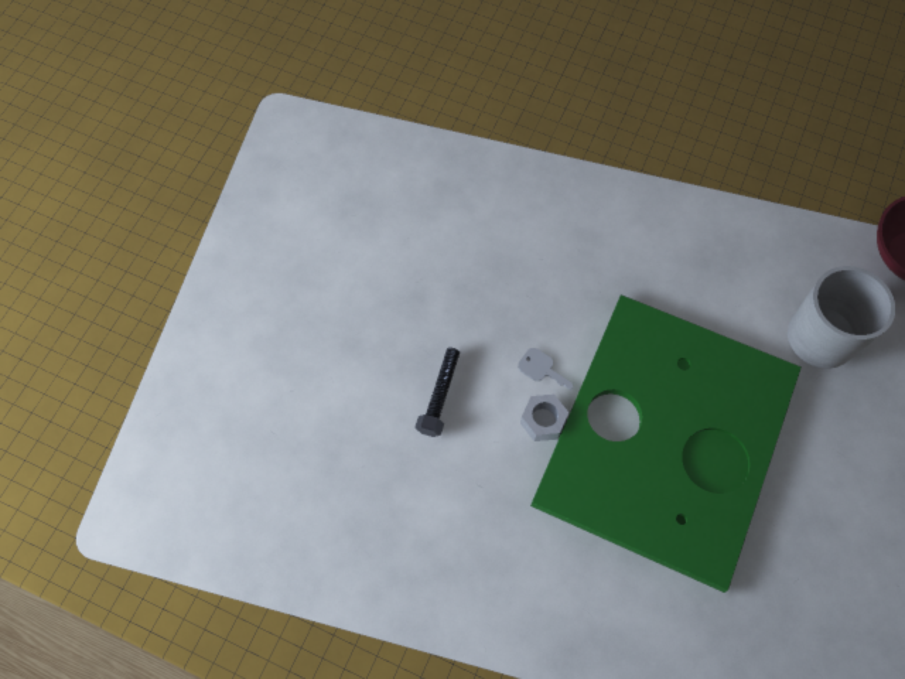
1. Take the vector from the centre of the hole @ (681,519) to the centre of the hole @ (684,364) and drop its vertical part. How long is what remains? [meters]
0.126
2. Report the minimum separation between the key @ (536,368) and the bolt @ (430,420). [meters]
0.048
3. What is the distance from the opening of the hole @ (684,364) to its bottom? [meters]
0.003
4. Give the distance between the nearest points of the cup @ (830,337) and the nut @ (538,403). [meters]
0.199
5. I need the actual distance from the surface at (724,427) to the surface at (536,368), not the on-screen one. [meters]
0.154
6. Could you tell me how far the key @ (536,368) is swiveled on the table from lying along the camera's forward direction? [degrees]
55
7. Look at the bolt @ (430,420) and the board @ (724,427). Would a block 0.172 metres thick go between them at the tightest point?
no
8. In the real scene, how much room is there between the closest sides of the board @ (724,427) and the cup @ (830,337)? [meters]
0.011
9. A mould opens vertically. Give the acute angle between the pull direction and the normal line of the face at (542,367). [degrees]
2
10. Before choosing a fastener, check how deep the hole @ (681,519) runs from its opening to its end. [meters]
0.005
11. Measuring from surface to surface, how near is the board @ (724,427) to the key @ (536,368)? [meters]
0.006
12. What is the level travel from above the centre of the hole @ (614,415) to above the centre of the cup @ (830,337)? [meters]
0.193
